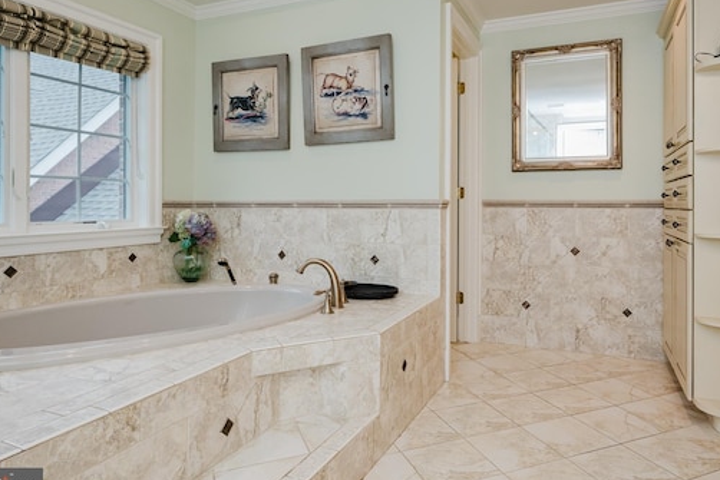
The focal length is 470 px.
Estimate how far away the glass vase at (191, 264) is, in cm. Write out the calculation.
Edge pixels: (189, 250), (189, 283)
True size ≈ 20.7 cm
Size in the image = 283 − 250 = 33 px
Distance = focal length × true size / size in the image = 470 × 20.7 / 33 = 294.8 cm
